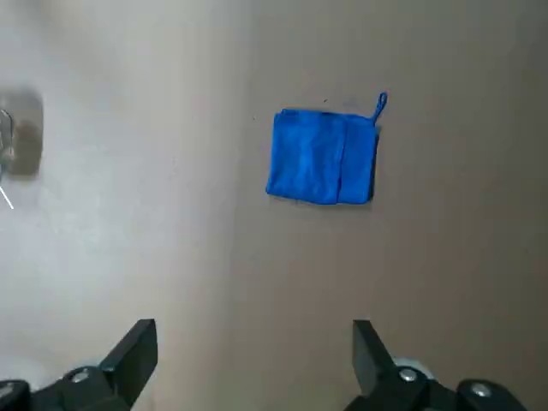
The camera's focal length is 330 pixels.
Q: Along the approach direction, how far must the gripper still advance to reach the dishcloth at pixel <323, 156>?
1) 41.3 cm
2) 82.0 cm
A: 1
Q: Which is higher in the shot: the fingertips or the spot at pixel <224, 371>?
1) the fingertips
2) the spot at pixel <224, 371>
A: 1
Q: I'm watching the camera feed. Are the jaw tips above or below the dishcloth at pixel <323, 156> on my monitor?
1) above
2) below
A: 2
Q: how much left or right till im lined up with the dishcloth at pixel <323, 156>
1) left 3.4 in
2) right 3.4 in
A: 2
